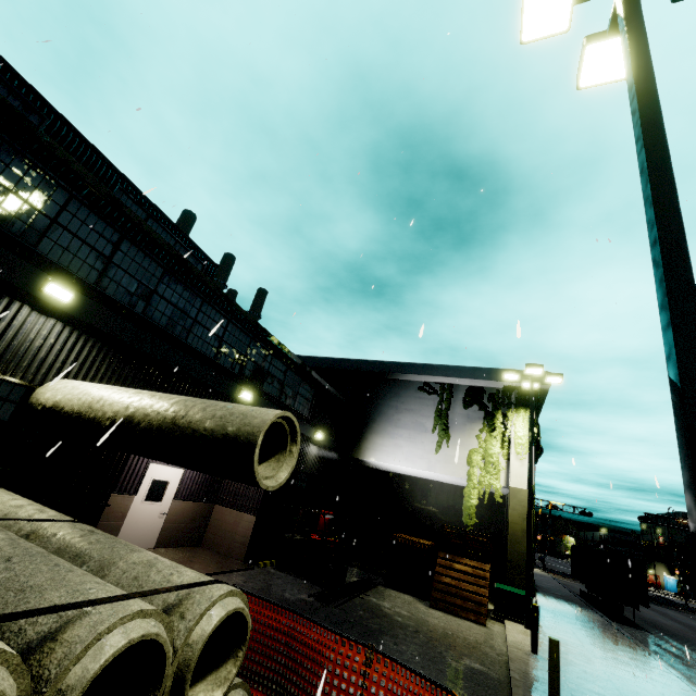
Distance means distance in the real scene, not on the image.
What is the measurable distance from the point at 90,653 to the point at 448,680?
801 cm

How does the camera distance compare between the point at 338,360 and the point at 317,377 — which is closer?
the point at 317,377

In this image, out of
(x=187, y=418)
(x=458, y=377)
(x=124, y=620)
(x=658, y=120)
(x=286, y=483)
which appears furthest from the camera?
(x=458, y=377)

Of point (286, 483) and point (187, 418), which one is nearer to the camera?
point (187, 418)

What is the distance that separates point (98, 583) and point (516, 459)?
17.4 metres

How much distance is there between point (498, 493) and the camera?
16656 millimetres

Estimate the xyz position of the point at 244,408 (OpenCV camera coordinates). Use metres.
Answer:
(-1.48, 0.86, 4.96)

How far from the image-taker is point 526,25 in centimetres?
513

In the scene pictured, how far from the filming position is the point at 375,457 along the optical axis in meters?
19.5

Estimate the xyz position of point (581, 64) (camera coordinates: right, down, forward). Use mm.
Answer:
(3613, -4388, 5391)

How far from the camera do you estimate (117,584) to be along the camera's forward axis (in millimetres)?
3562

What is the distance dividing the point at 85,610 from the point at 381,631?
9.08 meters

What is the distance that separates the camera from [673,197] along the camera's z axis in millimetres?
2982

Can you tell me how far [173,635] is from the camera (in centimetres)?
308

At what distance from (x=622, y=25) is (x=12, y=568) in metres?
8.58

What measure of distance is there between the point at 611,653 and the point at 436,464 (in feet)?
29.0

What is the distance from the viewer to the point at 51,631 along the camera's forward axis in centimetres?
241

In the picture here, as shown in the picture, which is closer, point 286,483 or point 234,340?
point 234,340

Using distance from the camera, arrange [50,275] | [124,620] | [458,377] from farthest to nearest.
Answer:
[458,377] → [50,275] → [124,620]

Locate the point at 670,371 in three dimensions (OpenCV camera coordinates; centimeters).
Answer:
(235, 17, 254)

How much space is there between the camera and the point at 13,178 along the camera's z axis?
20.6ft

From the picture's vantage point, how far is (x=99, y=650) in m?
2.33

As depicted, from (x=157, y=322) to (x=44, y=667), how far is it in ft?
25.9
